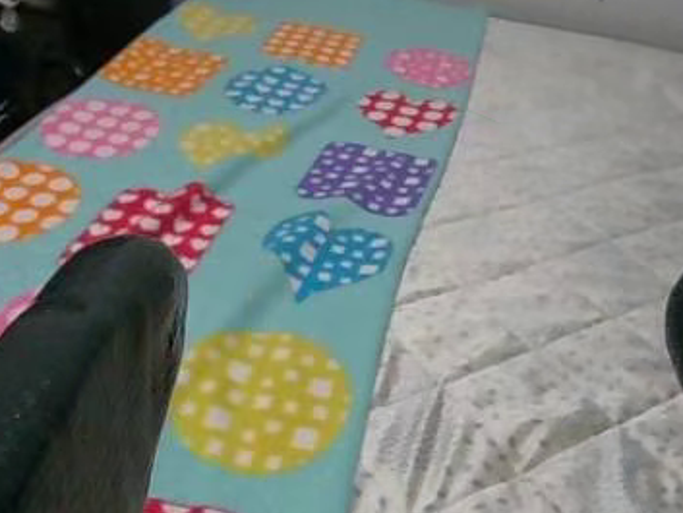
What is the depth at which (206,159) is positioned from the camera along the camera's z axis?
866 mm

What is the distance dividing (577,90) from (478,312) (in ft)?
1.87

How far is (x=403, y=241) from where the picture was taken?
77.7 centimetres

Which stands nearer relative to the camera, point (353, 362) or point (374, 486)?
point (374, 486)

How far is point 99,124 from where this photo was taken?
90.8cm

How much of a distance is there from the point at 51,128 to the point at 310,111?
30.3 centimetres

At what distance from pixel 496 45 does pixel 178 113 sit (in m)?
0.56

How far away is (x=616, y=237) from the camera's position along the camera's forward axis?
82.0 cm

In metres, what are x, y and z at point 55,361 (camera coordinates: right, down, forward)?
(-0.025, 0.009, 0.071)

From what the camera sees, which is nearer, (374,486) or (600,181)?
(374,486)

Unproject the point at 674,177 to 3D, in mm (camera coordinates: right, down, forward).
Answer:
(409, -97, 942)

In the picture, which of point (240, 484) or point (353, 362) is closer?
point (240, 484)

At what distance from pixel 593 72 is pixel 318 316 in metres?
0.75

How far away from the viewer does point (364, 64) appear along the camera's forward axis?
1116 mm

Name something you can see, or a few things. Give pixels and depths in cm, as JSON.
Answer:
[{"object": "blanket", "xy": [277, 138], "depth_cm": 91.6}]

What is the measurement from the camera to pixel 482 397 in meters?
0.62

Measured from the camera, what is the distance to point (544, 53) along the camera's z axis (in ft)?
4.09

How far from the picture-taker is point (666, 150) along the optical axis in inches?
39.40
